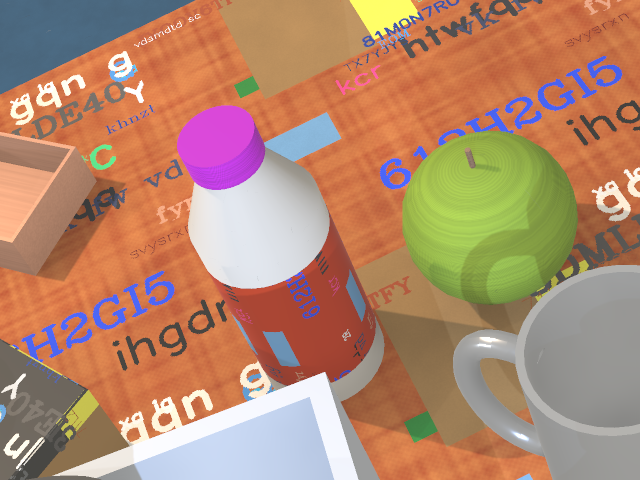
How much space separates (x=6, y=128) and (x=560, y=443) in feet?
1.392

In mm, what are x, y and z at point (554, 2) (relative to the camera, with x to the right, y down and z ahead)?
(117, -118, 767)

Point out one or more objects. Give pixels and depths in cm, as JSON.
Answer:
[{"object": "mug", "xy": [570, 375], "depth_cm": 55.7}]

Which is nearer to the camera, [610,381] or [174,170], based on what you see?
[610,381]

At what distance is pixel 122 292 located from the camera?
0.730 metres

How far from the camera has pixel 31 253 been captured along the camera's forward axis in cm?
74.6

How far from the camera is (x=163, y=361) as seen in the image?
2.286 feet

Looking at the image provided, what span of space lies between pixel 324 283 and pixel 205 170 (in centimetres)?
7.7

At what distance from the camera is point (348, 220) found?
717 mm

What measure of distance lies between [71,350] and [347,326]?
0.508 ft

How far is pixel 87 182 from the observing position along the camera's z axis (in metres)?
0.775

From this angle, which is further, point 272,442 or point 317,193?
point 317,193

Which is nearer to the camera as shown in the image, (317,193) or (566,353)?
(566,353)

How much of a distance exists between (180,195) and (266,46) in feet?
0.334

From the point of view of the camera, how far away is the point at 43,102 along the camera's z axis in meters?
0.830

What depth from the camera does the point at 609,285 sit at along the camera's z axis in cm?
52.8

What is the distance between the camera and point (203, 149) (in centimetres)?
56.2

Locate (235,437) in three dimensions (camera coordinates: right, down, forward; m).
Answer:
(-0.028, 0.067, 0.520)
